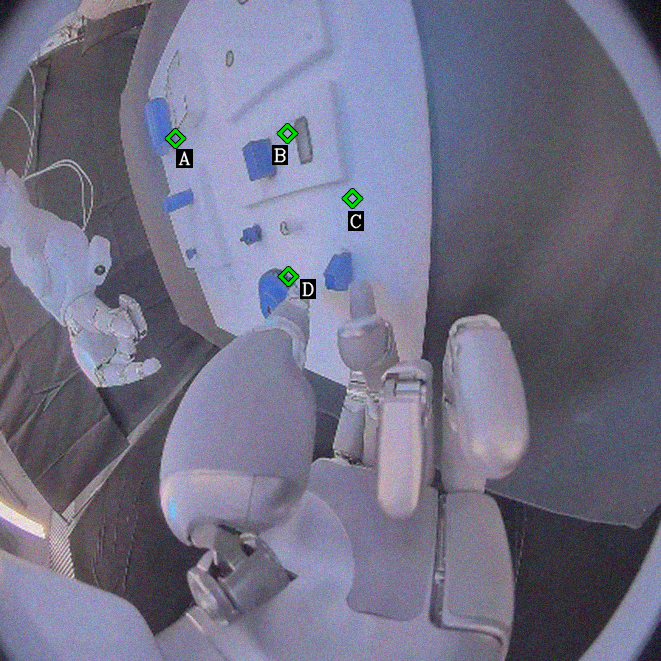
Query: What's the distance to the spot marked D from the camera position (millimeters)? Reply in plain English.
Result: 198 mm, roughly.
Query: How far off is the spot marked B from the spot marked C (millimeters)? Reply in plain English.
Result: About 58 mm.
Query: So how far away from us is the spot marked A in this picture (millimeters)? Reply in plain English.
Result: About 191 mm.
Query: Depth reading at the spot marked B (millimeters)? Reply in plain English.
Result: About 118 mm from the camera.
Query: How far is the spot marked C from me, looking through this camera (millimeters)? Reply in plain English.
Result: It's about 126 mm away.
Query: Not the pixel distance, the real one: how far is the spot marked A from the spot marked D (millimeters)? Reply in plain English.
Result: Just about 234 mm.
